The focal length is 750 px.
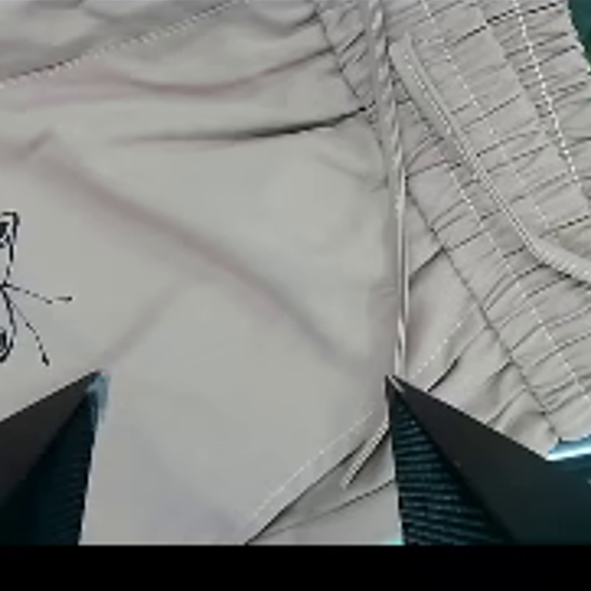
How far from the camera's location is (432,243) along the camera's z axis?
11.98 inches

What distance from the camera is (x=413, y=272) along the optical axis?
0.31 metres

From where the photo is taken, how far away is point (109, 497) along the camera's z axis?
1.152 feet

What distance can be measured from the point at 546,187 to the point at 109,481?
0.761 feet

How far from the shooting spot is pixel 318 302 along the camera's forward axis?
1.042ft

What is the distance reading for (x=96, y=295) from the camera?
1.117 feet

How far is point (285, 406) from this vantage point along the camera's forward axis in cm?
32.7

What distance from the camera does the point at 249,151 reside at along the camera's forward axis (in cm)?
31.6

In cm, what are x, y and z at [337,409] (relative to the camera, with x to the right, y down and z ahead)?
(1.8, 4.9, 32.2)

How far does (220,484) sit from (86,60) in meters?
0.20

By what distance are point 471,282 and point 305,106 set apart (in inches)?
3.85

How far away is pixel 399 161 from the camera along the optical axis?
11.89 inches

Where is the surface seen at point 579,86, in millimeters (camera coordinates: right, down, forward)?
(104, -77, 286)

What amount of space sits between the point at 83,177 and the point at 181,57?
69 mm

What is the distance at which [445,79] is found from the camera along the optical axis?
294 mm

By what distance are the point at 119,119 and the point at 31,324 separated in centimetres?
10.7

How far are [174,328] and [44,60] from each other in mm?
132

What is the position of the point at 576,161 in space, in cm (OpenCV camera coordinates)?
(10.4, -5.0, 28.9)
